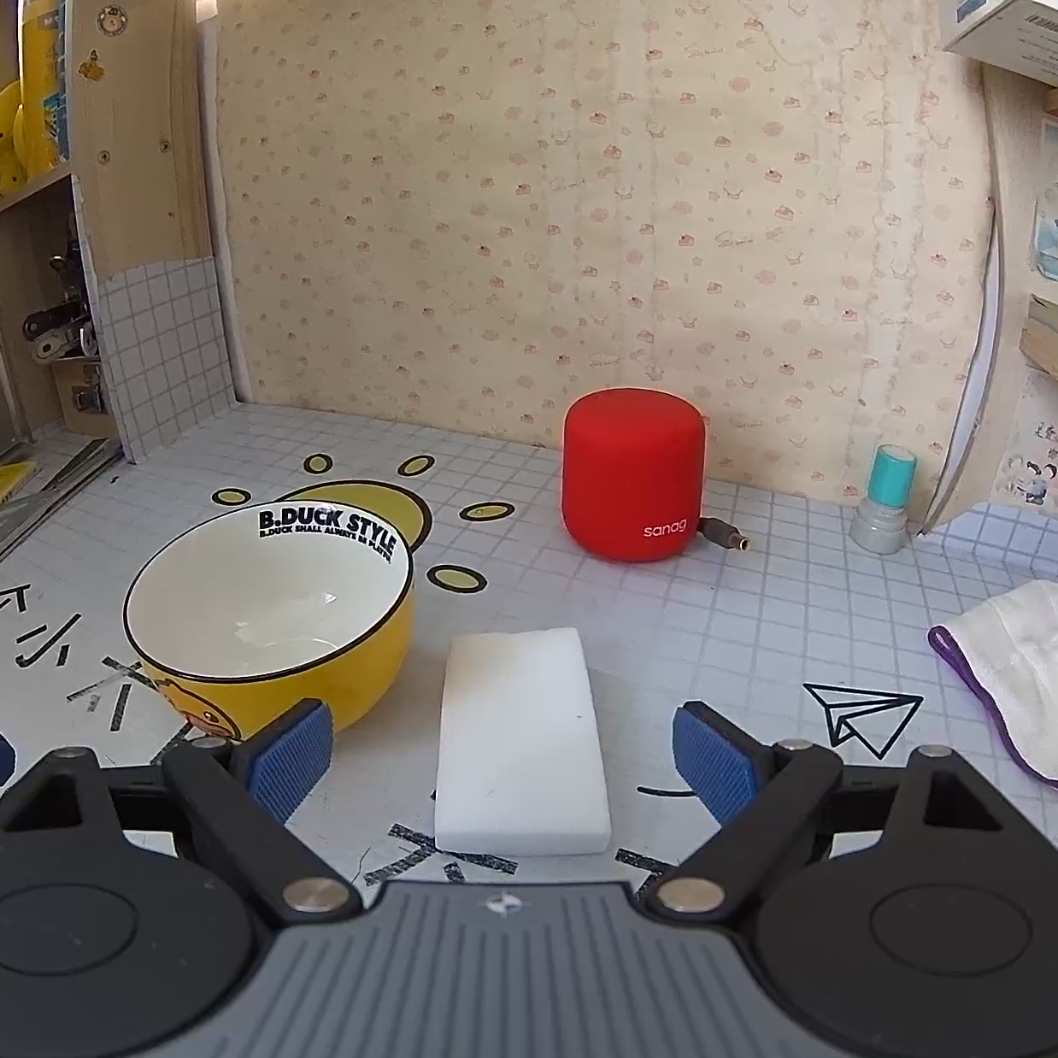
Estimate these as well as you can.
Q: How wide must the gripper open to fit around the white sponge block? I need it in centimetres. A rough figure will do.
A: 6 centimetres
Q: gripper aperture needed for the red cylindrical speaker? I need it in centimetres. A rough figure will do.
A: 8 centimetres
